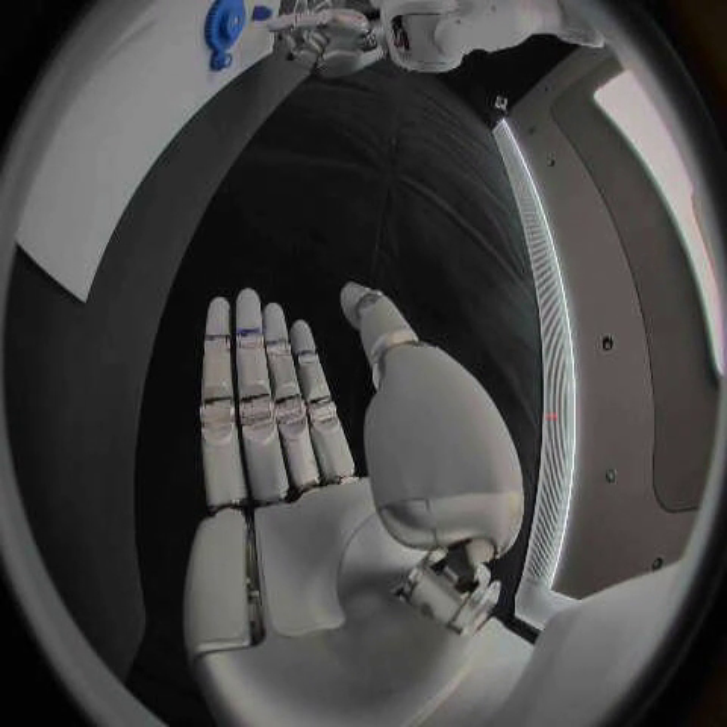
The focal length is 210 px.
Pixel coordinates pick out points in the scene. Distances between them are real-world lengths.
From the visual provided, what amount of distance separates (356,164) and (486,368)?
90.8cm

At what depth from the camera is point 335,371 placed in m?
0.56

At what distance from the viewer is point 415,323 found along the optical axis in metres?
0.69

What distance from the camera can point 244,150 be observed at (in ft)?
1.69

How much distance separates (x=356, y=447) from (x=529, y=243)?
200.8cm

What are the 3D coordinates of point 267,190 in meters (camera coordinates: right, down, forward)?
(-0.295, -0.454, 0.539)

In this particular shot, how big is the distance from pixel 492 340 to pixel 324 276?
0.82 metres

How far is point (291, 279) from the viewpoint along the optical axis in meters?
0.55

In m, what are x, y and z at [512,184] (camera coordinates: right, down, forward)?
(1.629, -1.515, 1.461)

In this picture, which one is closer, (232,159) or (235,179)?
(232,159)

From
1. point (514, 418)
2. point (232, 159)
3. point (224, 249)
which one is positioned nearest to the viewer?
point (232, 159)

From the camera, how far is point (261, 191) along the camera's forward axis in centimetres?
53.0

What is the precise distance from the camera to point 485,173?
121.3 centimetres

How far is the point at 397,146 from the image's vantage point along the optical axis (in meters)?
0.82

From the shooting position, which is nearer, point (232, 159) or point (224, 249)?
point (232, 159)

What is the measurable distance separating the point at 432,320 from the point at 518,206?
1.84 m

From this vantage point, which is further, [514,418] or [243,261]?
[514,418]

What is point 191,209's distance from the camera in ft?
0.64

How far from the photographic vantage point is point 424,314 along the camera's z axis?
28.10 inches

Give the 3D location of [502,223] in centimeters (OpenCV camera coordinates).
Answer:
(105.6, -82.3, 114.4)

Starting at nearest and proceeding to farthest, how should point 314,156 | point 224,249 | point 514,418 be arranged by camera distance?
1. point 224,249
2. point 314,156
3. point 514,418

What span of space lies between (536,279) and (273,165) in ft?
6.25

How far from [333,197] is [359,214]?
0.342 feet
